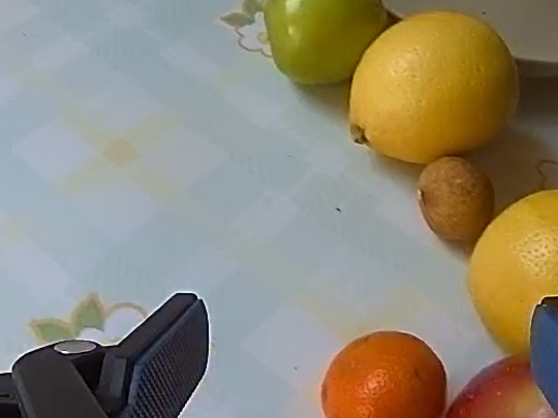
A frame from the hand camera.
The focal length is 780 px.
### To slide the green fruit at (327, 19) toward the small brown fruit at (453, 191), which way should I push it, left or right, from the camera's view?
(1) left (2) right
(2)

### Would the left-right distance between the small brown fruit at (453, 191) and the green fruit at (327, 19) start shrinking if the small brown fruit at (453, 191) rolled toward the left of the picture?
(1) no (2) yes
(2)

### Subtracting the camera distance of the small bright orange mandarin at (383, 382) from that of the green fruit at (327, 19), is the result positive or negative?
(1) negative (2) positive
(2)

